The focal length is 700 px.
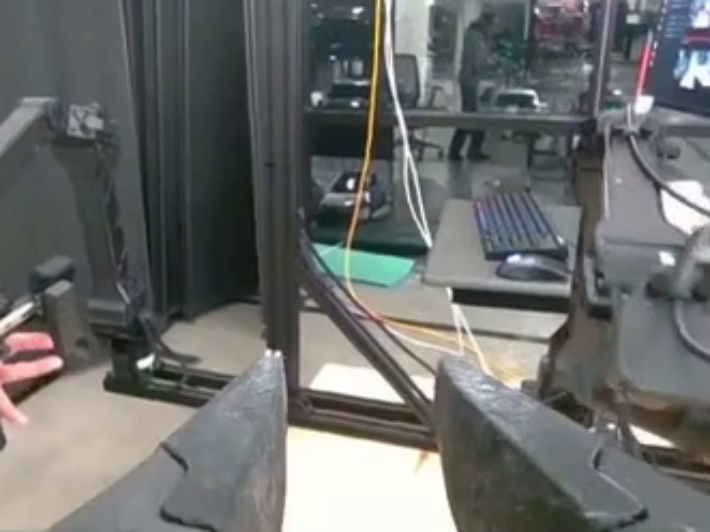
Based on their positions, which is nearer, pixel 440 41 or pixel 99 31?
pixel 99 31

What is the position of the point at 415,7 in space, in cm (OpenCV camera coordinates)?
(30.2, -133.7, 361.9)

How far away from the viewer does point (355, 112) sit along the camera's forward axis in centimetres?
369.5

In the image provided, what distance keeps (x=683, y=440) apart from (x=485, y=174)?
3.229m

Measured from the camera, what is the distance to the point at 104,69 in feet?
7.977

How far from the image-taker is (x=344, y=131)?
148.63 inches

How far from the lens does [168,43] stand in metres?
2.554

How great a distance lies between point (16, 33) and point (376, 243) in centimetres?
201.2

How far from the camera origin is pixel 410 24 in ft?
11.975

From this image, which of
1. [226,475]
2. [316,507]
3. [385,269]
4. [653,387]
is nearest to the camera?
[226,475]

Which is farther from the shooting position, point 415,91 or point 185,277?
point 415,91

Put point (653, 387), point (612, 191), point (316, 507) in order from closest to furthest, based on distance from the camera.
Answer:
point (653, 387), point (612, 191), point (316, 507)

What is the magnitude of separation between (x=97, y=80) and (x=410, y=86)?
182.3cm

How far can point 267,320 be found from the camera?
896 millimetres

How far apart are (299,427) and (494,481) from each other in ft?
2.844

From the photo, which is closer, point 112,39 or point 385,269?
point 112,39

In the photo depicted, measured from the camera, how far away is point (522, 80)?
3596mm

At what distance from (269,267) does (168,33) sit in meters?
1.983

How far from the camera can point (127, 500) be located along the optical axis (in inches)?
2.46

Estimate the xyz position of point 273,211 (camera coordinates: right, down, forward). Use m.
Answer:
(-0.100, -0.066, 0.836)

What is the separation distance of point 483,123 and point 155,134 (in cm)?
161.5

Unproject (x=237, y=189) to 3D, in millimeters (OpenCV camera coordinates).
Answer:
(-503, -322, 2912)

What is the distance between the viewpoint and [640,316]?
38.9cm
